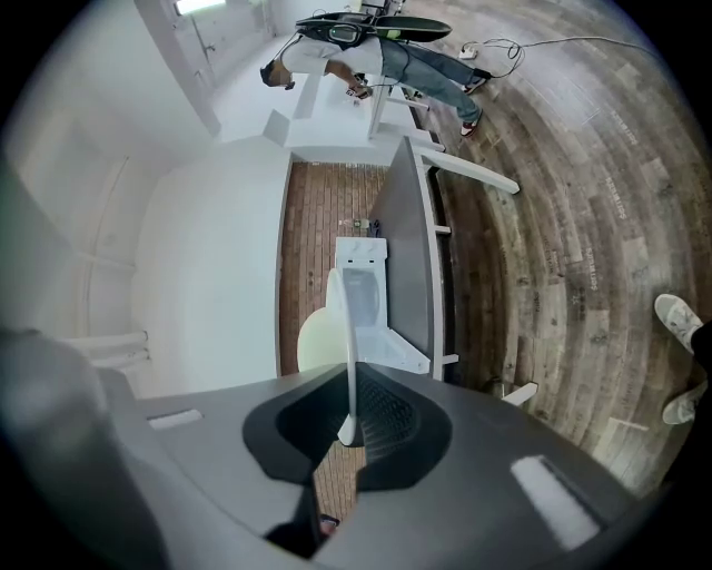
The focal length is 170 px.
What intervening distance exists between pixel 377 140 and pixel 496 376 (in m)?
2.09

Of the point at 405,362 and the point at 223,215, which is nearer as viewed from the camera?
the point at 405,362

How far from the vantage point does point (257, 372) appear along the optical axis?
3.329 ft

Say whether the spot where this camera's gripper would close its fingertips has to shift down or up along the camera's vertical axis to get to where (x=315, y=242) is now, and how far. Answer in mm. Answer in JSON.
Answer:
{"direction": "up", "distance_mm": 378}

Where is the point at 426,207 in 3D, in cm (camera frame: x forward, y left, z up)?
(51.9, -23.9, 25.6)

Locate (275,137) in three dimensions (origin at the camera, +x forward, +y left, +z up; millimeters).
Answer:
(1081, 687, 1236)

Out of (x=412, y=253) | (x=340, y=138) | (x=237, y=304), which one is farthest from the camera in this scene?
(x=340, y=138)

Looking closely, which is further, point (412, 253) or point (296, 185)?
point (296, 185)

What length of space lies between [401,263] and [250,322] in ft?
3.46

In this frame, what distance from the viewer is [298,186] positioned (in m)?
1.33

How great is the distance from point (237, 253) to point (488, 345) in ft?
6.32

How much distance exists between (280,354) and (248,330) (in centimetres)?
31.0

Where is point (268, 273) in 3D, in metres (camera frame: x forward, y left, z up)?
(1.096, 0.611, 0.068)

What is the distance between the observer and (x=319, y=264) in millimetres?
1280

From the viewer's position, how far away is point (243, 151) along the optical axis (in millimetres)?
1095

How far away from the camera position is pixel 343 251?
2.522ft

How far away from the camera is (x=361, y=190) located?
4.554 ft

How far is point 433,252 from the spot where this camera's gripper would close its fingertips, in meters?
0.49

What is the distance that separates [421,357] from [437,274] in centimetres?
25.7

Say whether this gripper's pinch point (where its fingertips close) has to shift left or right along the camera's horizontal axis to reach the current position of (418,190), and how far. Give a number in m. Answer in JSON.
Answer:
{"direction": "right", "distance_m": 0.225}

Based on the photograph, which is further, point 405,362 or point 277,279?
point 277,279

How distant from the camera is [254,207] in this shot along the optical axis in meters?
1.13

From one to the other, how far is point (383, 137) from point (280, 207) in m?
1.10

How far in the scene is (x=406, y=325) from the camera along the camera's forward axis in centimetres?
61.2

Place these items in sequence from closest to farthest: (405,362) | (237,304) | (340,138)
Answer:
1. (405,362)
2. (237,304)
3. (340,138)

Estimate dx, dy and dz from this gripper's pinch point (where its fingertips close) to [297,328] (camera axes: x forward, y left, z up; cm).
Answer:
(110.2, 43.6, -29.4)

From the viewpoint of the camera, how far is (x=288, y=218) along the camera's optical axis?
1.29 meters
